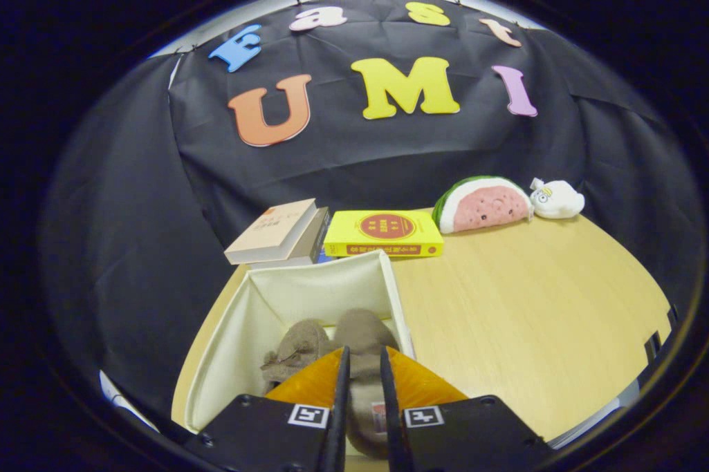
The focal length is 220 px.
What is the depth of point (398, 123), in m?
0.66
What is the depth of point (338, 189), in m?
0.79
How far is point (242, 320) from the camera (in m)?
0.23
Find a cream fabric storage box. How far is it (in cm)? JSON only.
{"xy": [237, 332], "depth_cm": 21.6}
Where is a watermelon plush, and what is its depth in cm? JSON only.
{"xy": [483, 204], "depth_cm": 50.2}
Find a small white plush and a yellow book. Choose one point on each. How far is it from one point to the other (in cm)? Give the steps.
Small white plush: pixel (557, 199), depth ~ 47.3 cm
Yellow book: pixel (384, 233), depth ~ 49.7 cm
Gap in the image plane ~ 53.6 cm
Depth gap = 49.7 - 47.3 = 2.4 cm
Distance = sqrt(gap in the image plane**2 + depth gap**2) = sqrt(53.6**2 + 2.4**2) = 53.7 cm
